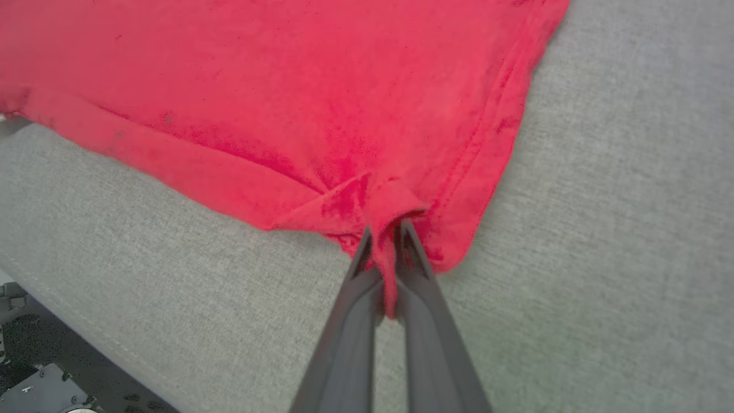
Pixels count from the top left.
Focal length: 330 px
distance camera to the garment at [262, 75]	169 mm
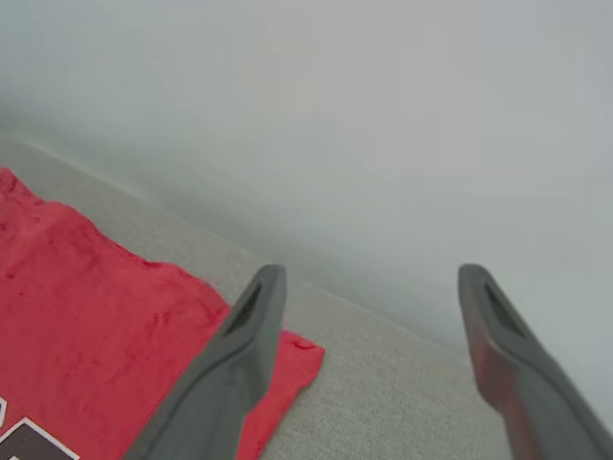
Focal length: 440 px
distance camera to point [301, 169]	532 mm
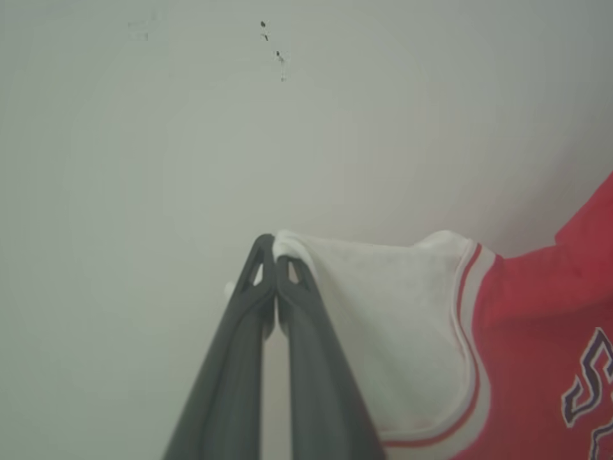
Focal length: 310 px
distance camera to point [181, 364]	329 mm
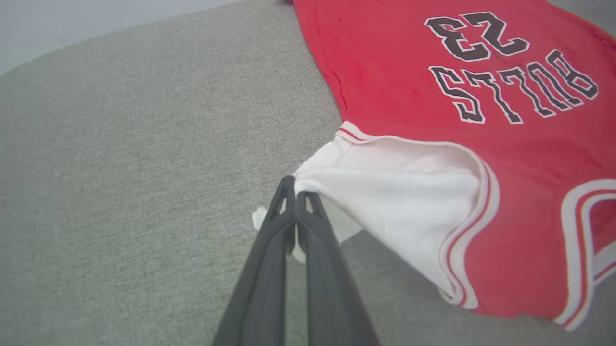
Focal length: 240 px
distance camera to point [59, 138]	210 mm
